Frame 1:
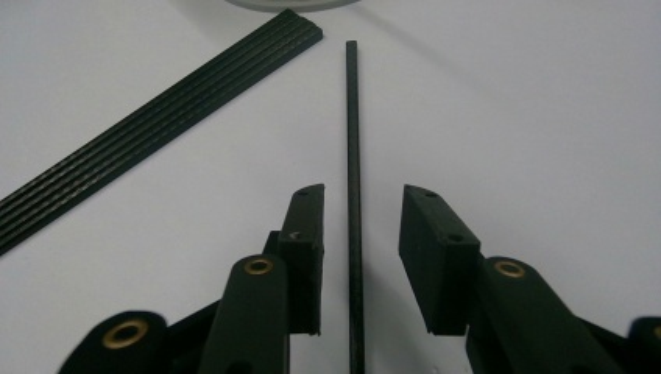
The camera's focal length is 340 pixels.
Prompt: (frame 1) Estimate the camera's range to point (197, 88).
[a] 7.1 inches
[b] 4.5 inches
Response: a

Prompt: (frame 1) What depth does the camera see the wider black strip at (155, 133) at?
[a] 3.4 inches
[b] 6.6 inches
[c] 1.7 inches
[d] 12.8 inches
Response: b

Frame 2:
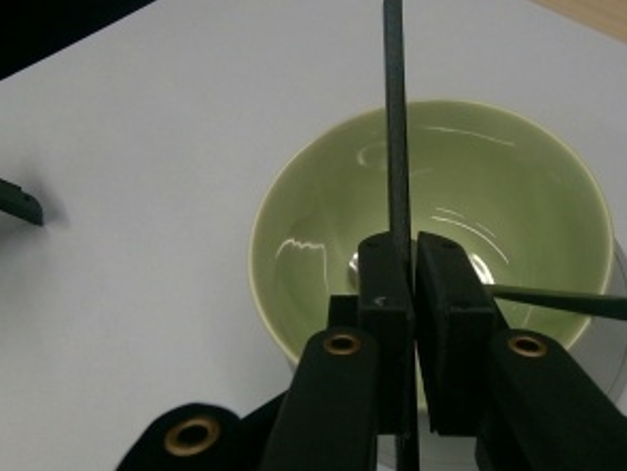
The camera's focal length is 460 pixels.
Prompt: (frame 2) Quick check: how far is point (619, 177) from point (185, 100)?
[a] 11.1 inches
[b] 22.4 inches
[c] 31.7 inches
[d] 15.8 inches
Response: a

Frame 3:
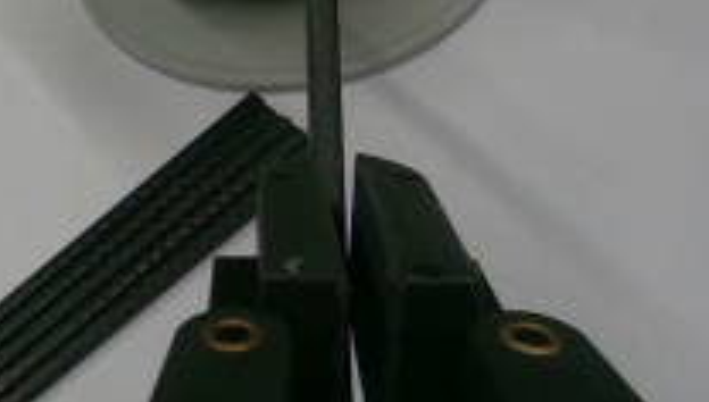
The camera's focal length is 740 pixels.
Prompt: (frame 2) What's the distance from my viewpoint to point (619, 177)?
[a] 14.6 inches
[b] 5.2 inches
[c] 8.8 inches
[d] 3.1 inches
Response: c

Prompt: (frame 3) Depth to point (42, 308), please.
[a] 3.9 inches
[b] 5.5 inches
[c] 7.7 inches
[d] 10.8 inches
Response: c

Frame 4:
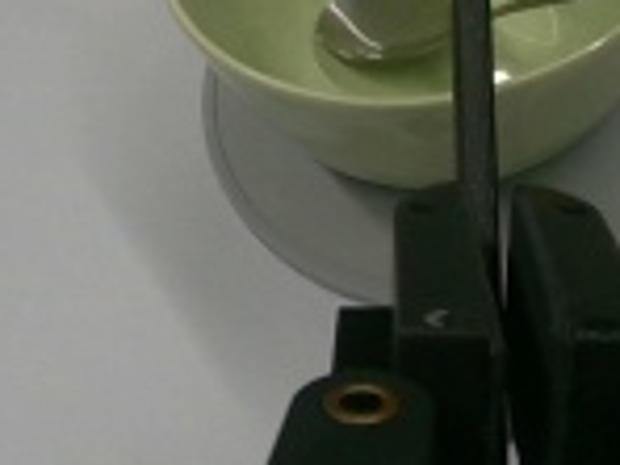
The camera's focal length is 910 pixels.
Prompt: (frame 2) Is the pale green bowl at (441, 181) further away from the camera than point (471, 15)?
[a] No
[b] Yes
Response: a

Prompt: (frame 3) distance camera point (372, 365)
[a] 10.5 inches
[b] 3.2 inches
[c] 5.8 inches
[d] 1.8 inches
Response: b

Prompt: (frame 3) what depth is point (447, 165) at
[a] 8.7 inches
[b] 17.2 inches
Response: a

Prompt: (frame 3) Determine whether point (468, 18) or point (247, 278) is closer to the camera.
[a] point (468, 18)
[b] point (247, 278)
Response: b

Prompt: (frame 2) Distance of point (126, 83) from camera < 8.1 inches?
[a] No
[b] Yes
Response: a

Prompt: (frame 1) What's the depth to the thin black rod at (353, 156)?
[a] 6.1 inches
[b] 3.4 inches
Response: a

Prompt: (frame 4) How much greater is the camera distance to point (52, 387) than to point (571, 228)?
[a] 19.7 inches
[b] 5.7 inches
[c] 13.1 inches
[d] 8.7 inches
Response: b

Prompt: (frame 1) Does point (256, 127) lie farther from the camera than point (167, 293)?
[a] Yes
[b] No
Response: a

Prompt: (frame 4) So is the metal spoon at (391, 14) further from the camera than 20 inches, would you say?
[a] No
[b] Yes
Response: a

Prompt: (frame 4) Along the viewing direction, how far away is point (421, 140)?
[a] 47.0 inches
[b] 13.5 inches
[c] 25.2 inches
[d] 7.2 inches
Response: d

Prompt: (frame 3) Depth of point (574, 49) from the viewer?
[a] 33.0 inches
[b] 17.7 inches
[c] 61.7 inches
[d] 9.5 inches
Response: d

